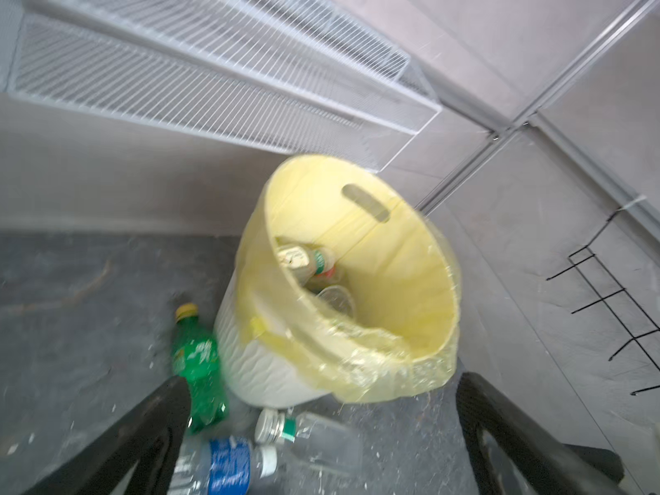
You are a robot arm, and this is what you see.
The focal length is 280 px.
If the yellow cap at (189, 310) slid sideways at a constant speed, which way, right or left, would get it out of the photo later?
Right.
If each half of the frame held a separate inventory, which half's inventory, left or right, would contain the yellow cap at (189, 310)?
Left.
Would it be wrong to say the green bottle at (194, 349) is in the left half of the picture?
No.
